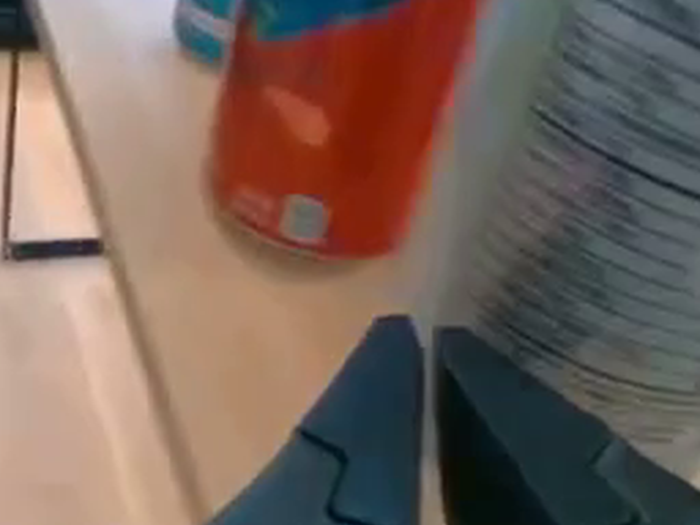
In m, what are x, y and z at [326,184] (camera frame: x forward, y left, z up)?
(0.218, 0.006, 0.020)

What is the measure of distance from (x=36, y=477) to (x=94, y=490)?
22 millimetres

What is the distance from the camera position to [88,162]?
0.251 meters

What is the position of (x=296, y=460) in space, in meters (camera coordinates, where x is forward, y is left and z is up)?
(0.070, 0.004, -0.015)

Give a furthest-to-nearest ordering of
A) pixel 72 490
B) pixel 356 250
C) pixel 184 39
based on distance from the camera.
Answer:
1. pixel 72 490
2. pixel 184 39
3. pixel 356 250

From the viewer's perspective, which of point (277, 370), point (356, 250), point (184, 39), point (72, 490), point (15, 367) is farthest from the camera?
point (15, 367)

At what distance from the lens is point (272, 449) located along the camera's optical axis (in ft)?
0.621

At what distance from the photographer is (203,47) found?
305 mm

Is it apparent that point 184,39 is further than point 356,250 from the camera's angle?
Yes

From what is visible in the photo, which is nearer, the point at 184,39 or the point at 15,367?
the point at 184,39

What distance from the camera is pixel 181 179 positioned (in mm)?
253

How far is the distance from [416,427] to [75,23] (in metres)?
0.272

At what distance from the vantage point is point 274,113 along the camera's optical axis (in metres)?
0.211

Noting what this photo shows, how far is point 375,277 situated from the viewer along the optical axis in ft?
0.794

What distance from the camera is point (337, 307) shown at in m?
0.228

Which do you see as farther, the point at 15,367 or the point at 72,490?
the point at 15,367

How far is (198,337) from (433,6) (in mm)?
93

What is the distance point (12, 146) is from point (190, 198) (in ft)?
0.870

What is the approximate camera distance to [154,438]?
366 mm

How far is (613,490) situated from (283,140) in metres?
0.160

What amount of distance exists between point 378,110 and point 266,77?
0.092ft

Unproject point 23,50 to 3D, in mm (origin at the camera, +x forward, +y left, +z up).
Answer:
(569, 212, 138)

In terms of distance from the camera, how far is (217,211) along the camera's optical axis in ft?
0.808
